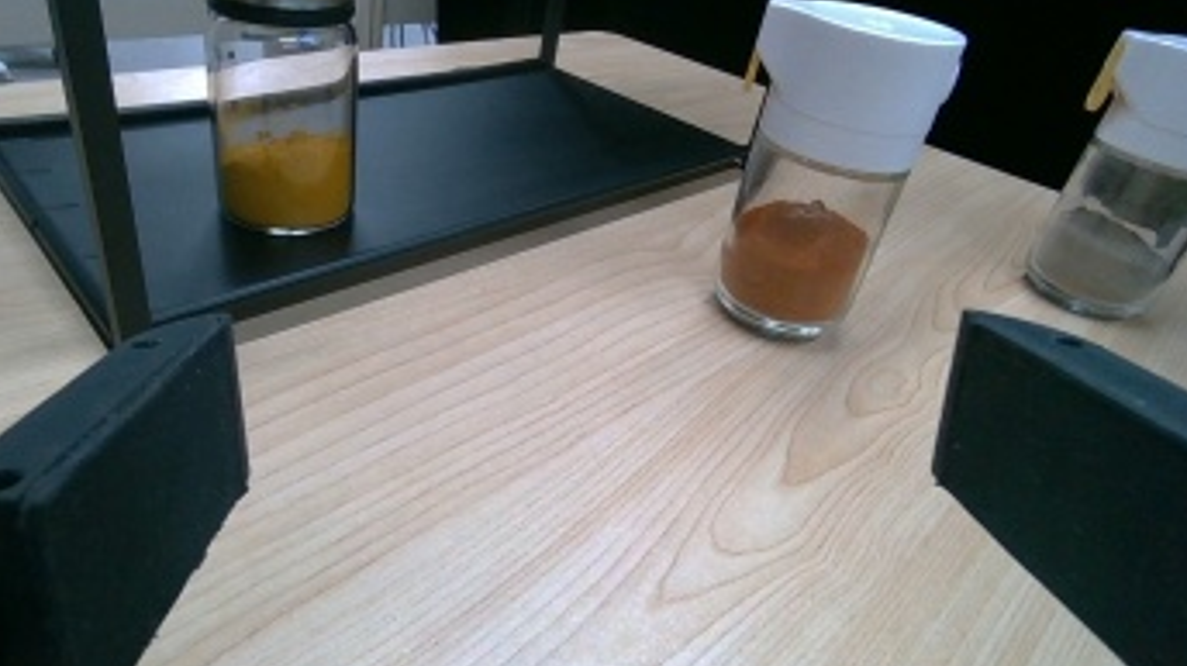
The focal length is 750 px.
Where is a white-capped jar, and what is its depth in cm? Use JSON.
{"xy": [1154, 177], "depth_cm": 40.6}
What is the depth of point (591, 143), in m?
0.569
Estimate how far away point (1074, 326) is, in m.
0.443
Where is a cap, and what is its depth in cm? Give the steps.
Position in the image: (860, 63)
Edge pixels: (763, 63), (937, 106)
Size in the image = sqrt((937 - 763)^2 + (106 - 63)^2) = 179 px
Actual size ≈ 7.6 cm
Depth = focal length * actual size / size in the image = 750 * 7.6 / 179 = 31.8 cm
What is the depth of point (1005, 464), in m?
0.086
